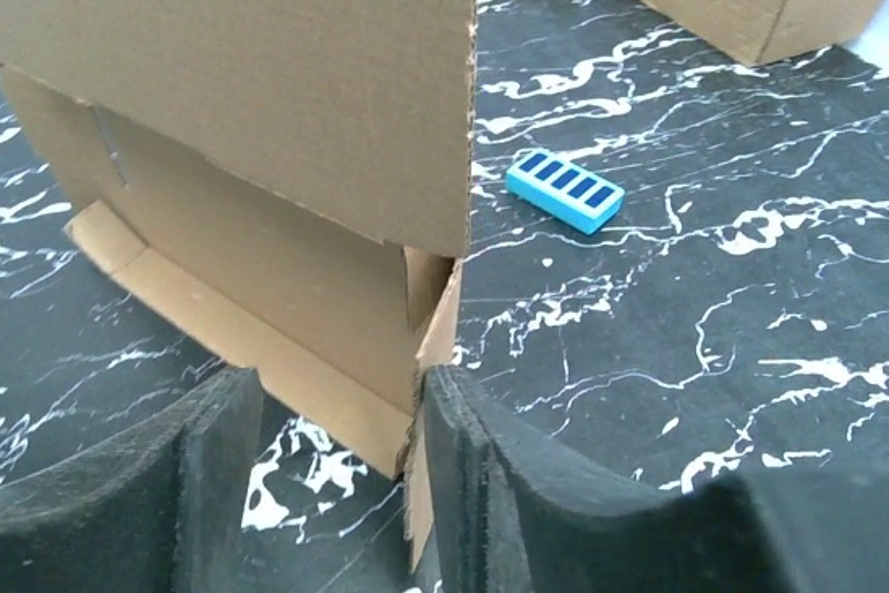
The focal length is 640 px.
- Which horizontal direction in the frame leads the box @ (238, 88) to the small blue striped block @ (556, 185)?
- right
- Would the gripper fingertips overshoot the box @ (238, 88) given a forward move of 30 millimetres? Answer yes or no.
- no
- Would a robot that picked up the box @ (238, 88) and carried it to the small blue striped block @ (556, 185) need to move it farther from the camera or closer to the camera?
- farther
